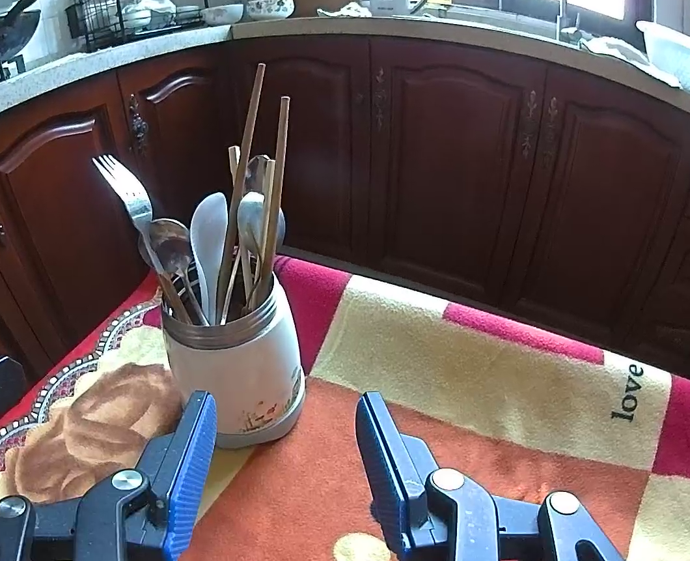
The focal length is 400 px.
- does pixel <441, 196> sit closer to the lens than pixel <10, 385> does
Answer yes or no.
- No
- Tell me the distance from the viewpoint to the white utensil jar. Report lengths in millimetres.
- It's 250mm away.
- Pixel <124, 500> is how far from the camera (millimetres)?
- About 64mm.
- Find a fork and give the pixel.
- <124, 193>
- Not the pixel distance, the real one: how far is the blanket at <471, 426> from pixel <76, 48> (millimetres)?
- 1497mm
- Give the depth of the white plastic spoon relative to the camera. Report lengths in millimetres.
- Looks like 275mm.
